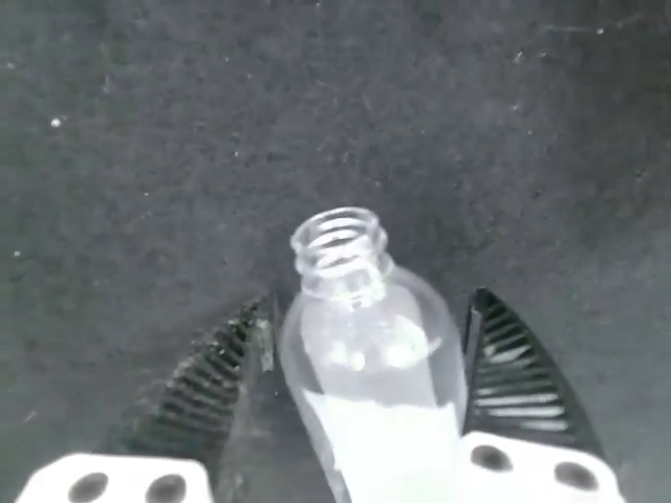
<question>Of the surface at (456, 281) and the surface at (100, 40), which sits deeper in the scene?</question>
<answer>the surface at (456, 281)</answer>
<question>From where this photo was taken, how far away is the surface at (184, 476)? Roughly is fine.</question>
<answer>0.08 m</answer>
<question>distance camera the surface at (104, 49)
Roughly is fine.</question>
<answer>0.10 m</answer>
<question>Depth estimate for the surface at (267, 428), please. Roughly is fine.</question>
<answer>0.15 m</answer>
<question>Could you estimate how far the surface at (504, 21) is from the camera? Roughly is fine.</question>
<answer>0.11 m</answer>
